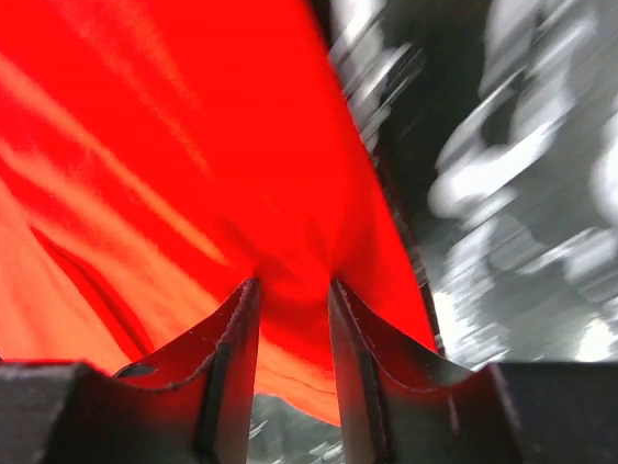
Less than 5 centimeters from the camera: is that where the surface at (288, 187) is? no
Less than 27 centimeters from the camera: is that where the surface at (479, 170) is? yes
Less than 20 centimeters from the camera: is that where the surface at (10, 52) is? yes
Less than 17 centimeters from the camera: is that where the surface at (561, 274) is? yes
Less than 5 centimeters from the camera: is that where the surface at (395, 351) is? no
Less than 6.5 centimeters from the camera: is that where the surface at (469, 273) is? no
